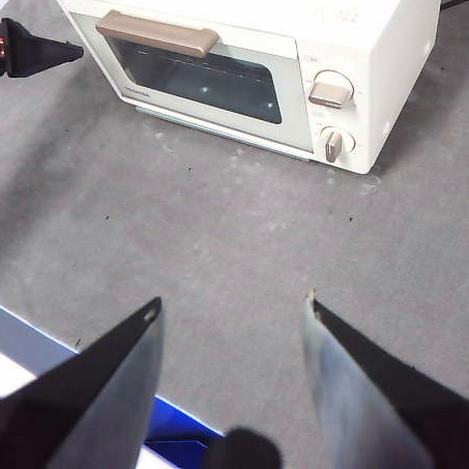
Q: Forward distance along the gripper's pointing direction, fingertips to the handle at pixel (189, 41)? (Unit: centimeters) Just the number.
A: 34.0
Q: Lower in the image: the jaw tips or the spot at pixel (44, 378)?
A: the spot at pixel (44, 378)
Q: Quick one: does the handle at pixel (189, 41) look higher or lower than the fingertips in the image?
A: higher
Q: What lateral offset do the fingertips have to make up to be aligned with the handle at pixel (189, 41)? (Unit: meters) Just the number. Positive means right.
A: -0.039
